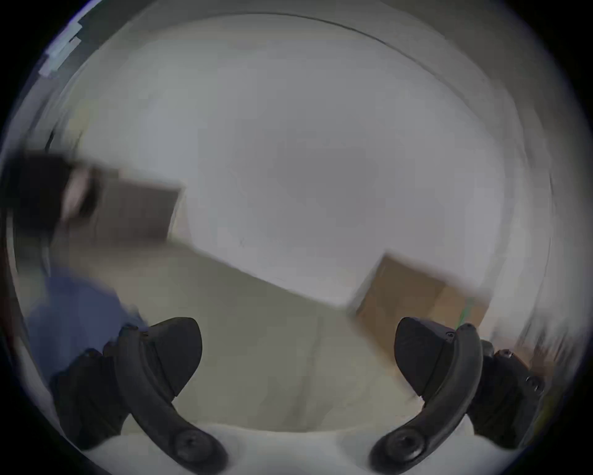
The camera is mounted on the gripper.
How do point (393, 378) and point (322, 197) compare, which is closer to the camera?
point (393, 378)
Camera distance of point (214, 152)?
1.036 m
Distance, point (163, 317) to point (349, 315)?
0.965 m
